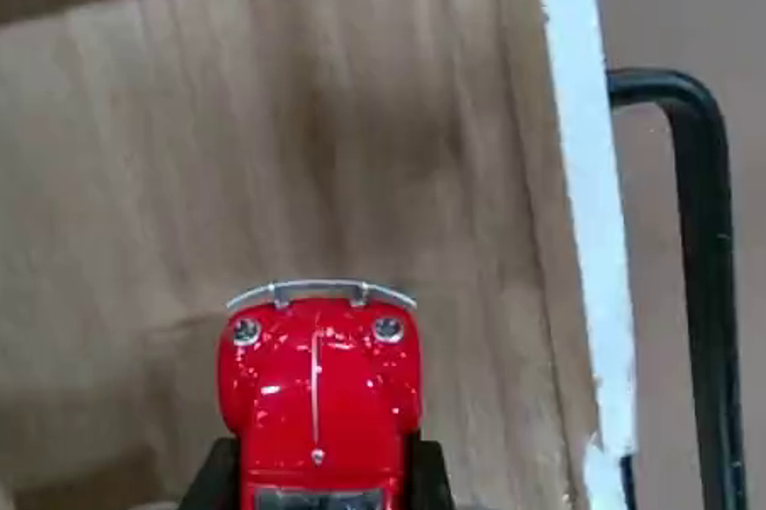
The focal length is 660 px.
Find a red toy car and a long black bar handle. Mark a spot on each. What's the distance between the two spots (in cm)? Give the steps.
Red toy car: pixel (319, 356), depth ≈ 14.0 cm
Long black bar handle: pixel (699, 136), depth ≈ 14.4 cm
Difference in the image plane ≈ 9.6 cm
Depth difference = 14.4 − 14.0 = 0.4 cm
Straight-line distance = √(difference in the image plane² + depth difference²) = √(9.6² + 0.4²) = 9.6 cm
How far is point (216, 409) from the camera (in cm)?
19.9
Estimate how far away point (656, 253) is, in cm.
30.4
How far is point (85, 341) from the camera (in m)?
0.193
